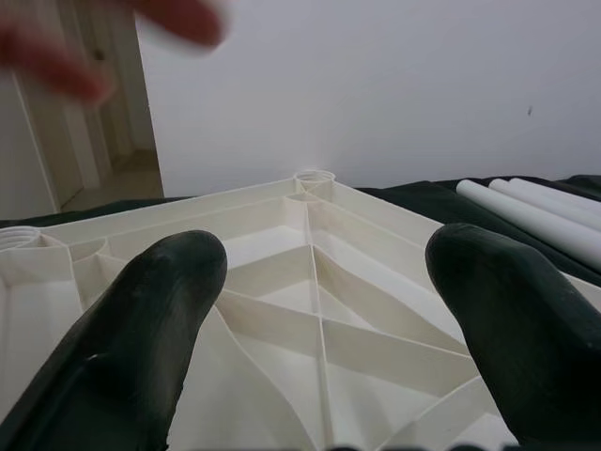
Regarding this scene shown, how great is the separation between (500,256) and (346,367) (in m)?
0.164

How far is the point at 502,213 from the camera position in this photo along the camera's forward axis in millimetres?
430

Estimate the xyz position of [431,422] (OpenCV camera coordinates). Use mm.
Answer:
(57, 90, 175)

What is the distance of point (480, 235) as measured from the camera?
0.271 ft

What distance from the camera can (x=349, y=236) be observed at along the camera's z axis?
1.221 ft

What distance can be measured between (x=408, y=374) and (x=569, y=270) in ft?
0.650

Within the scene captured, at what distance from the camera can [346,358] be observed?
0.719 feet

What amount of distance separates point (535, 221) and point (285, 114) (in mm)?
296

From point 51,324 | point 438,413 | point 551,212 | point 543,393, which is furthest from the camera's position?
point 551,212

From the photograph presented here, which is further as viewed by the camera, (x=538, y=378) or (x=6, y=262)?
(x=6, y=262)

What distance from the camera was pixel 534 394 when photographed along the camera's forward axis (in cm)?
6.4

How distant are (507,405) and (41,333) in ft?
0.828

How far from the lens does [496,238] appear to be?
79 millimetres

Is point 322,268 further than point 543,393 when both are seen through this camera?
Yes

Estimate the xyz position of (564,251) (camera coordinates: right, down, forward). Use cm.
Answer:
(24.1, 2.5, 35.6)

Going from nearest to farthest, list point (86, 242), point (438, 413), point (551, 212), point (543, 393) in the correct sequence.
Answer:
point (543, 393), point (438, 413), point (86, 242), point (551, 212)

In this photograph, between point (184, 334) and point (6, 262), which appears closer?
point (184, 334)

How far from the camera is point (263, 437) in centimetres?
17.6

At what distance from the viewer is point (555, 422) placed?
0.201 feet

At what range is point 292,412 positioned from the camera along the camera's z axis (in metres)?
0.184

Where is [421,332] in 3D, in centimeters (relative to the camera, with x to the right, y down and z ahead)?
(7.2, 6.7, 23.9)

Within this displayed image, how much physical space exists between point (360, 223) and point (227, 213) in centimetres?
12.8

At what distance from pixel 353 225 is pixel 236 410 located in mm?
222
